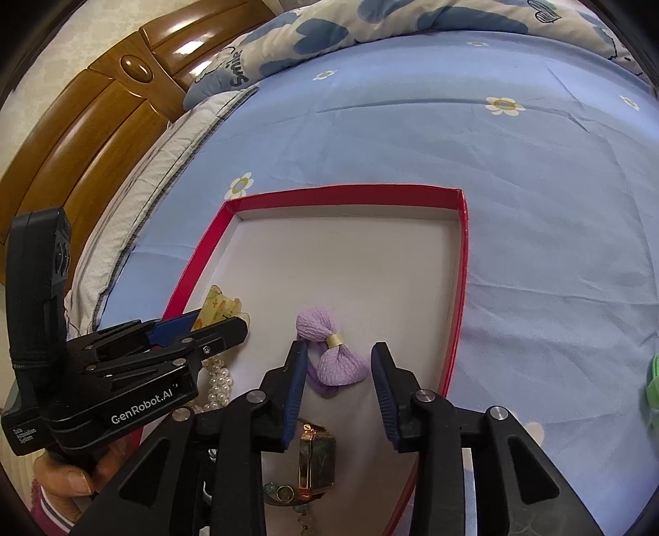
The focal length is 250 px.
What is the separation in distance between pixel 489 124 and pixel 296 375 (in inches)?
10.17

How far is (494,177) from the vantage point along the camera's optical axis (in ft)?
0.492

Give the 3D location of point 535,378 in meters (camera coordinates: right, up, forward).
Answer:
(0.103, -0.049, 0.093)

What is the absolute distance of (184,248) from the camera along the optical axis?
268 millimetres

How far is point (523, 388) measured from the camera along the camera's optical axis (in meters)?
0.094

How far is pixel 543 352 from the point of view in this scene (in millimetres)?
96

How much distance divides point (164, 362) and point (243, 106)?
1.990 feet

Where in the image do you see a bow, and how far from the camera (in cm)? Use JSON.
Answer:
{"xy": [334, 355], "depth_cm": 12.8}

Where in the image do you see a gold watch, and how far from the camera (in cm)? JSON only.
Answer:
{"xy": [317, 458], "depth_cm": 10.1}

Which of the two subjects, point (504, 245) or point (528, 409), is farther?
point (504, 245)

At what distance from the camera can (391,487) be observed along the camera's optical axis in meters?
0.096

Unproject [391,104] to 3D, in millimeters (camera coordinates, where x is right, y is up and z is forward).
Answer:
(65, 209, 238)

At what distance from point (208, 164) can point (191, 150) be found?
15.6 cm

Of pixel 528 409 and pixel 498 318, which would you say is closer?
pixel 528 409

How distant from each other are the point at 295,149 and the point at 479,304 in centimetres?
25.4

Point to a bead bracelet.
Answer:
(288,495)

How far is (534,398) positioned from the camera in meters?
0.089

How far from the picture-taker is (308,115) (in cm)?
29.8

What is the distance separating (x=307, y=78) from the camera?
0.396 meters

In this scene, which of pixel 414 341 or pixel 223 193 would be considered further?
pixel 223 193
